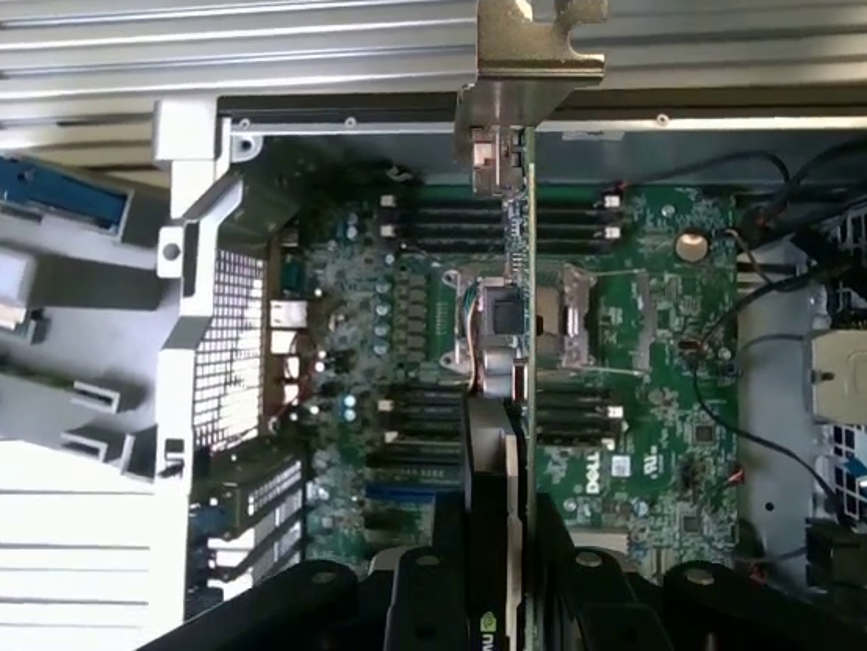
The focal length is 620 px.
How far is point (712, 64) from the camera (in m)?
0.43
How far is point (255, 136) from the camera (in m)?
0.28
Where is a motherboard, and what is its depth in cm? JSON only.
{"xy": [395, 268], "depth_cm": 42.4}
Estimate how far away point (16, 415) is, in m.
0.45
